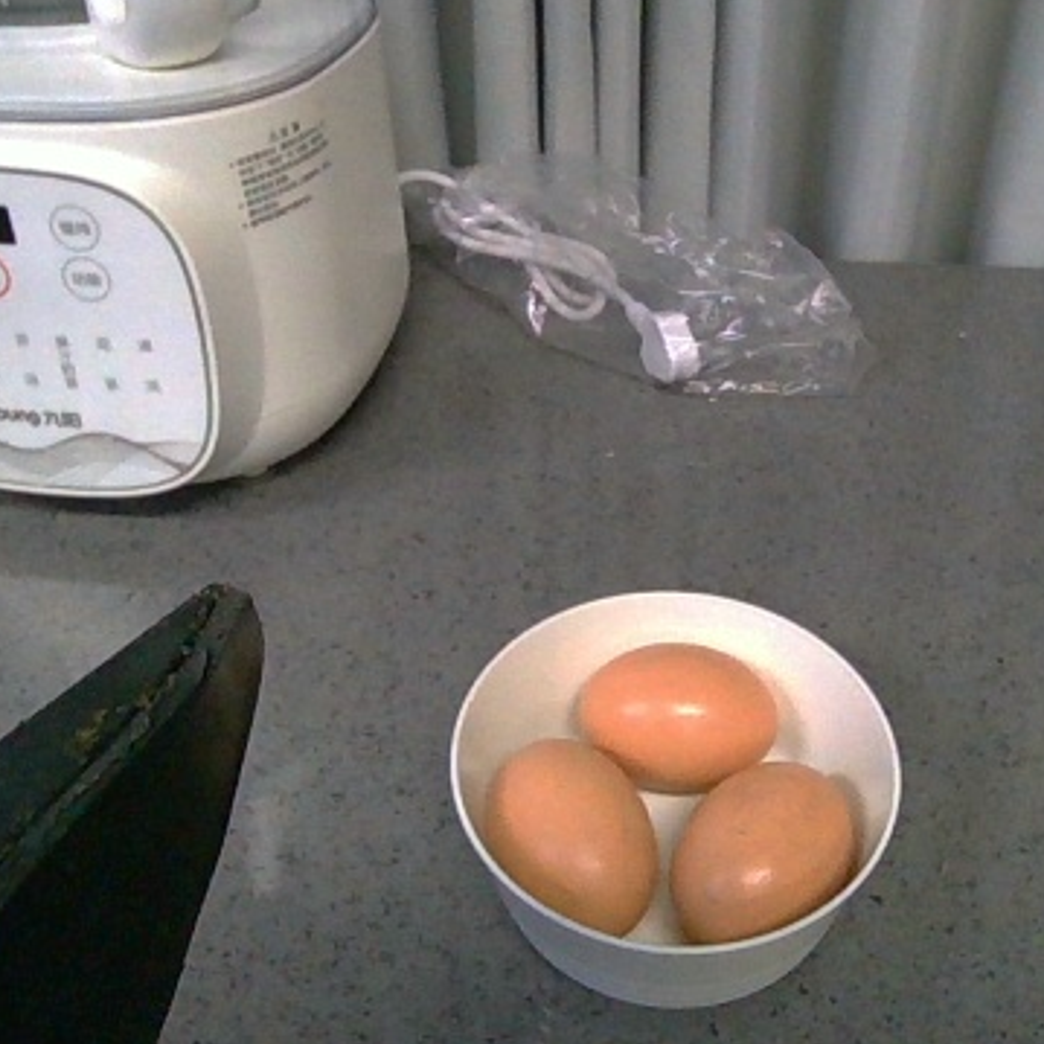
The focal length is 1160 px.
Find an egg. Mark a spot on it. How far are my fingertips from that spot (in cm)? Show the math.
Where the fingertips would meet: at (706, 625), depth ≈ 10.0 cm
Egg: at (766, 856), depth ≈ 28.1 cm
Forward = object depth − fingertip depth = 28.1 − 10.0 = 18.1 cm
Right of the fingertips ≈ 2.9 cm
Down from the fingertips ≈ 9.7 cm
Distance = √(forward² + right² + down²) = √(18.1² + 2.9² + 9.7²) = 20.7 cm
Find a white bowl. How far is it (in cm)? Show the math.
Location: (836, 728)
Edges: (521, 636), (822, 936)
Apparent size = √((822 − 521)² + (936 − 636)²) = 425 px
Actual size ≈ 11.6 cm
Distance = focal length × actual size ÷ apparent size = 1160 × 11.6 ÷ 425 = 31.7 cm
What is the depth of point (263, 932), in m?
0.311
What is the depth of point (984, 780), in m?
0.357
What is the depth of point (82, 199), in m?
0.376
